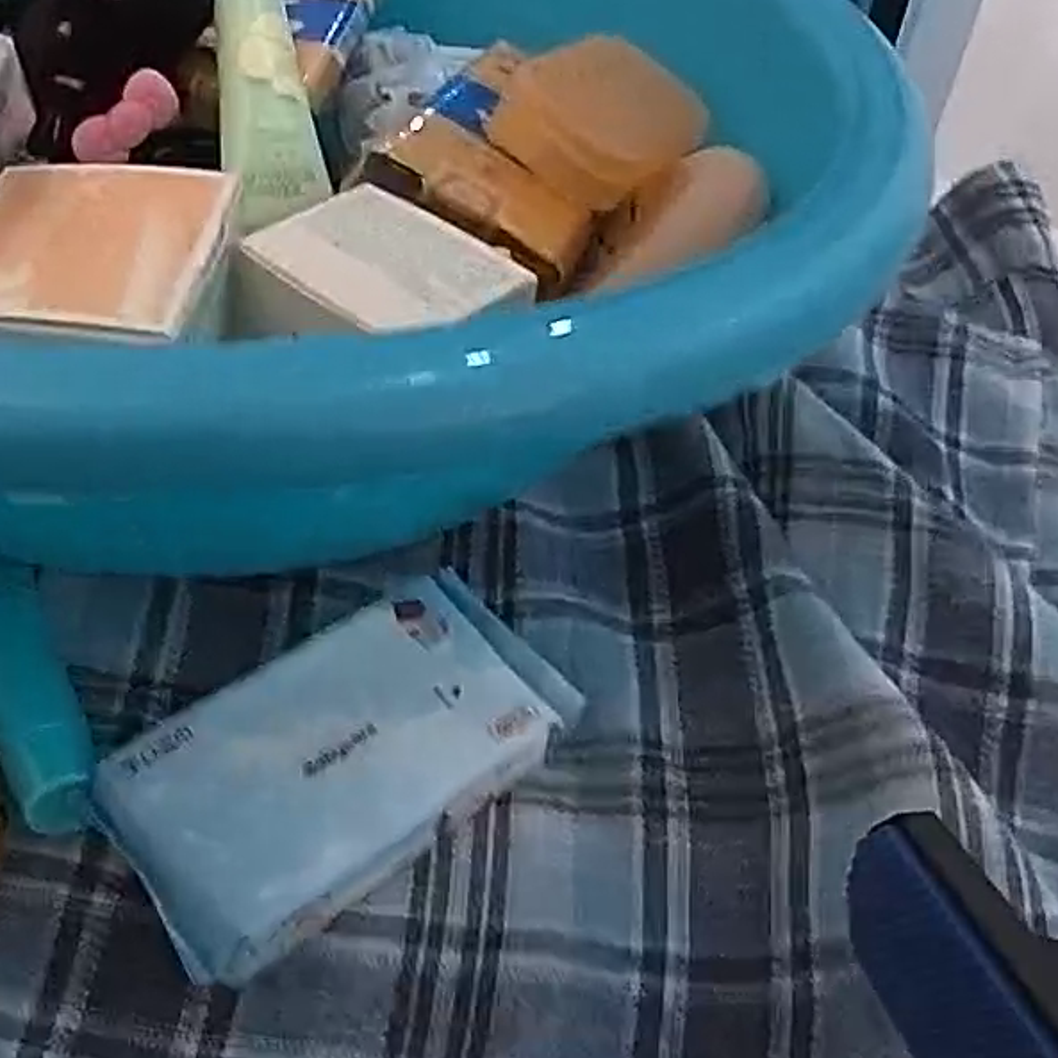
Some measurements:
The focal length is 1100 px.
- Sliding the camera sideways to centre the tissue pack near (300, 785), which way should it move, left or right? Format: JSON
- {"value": "left"}
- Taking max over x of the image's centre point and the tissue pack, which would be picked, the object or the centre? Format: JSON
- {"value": "the centre"}
